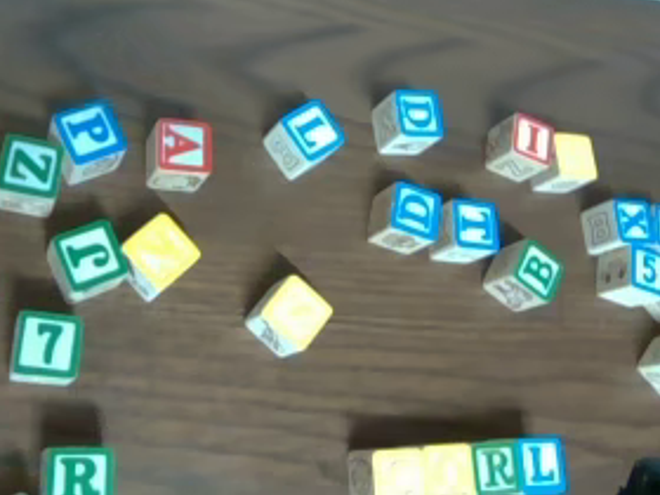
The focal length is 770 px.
### With the gripper opened to 2.3 cm, will the yellow-faced cube at (159, 251) fit between the fingers? (Y/N)
N.

### checking depth order, the yellow-edged cube at (569, 175) or the yellow-faced cube at (159, 251) nearer the camera?
The yellow-faced cube.

